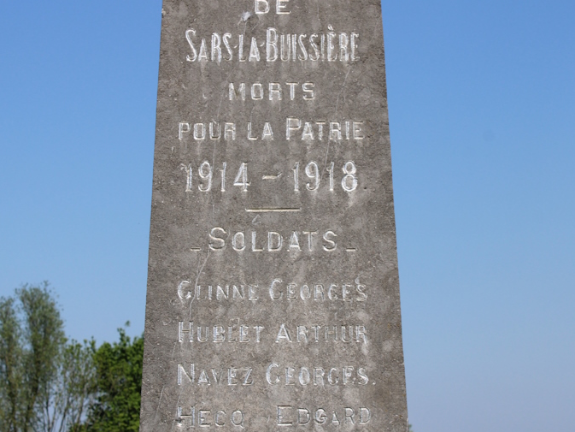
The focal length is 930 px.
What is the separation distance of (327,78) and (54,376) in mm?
39008

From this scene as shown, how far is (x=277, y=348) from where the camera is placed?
6.62 metres

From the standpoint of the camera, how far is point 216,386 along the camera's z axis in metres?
6.56

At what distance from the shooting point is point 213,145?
6.96m

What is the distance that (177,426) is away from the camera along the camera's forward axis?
649 centimetres

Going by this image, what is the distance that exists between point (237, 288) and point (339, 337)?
81 cm

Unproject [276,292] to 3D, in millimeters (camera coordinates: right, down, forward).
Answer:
(-80, 557, 6710)

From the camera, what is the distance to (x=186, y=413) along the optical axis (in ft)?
21.4

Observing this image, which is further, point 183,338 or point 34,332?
point 34,332

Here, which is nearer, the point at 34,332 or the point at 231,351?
the point at 231,351

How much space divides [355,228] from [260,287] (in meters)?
0.83

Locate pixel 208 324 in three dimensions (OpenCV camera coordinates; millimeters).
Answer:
(-566, 781, 6661)

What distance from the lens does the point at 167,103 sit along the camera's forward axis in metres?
7.05

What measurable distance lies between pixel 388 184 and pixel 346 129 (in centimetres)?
53

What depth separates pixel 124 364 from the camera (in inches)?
1747

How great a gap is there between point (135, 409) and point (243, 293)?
3675 cm

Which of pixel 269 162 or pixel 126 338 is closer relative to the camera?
pixel 269 162

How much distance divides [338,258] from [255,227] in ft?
2.13

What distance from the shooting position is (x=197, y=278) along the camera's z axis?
673cm

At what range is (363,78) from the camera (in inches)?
281

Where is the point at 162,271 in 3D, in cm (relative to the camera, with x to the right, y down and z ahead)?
(-91, 40, 674)
